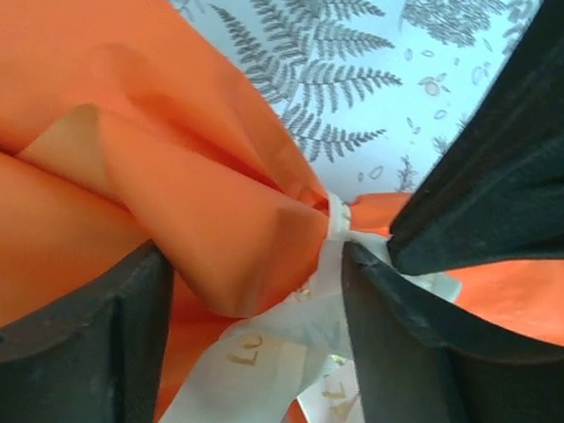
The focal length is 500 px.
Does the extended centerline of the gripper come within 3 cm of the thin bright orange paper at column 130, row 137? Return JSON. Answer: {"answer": false}
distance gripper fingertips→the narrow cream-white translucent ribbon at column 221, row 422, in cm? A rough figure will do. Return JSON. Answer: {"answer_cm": 5}
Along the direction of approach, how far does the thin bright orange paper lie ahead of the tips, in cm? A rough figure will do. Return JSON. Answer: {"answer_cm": 1}
